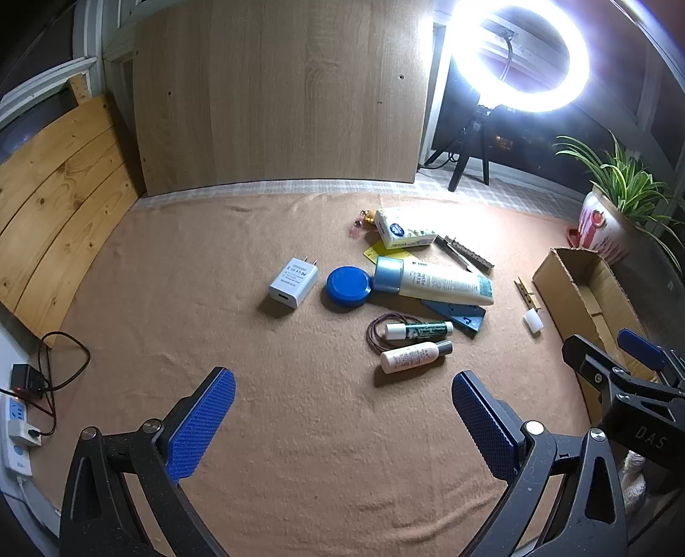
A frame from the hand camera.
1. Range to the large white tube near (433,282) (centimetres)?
27.1 cm, roughly.
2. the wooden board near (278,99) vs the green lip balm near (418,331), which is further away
That's the wooden board.
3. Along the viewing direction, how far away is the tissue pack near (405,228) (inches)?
Looks like 12.8 in.
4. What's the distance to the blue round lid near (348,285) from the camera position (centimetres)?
28.3 cm from the camera.
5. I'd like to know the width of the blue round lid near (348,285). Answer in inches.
1.9 in wide.
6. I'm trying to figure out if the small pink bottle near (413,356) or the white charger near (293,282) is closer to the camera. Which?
Going with the small pink bottle.
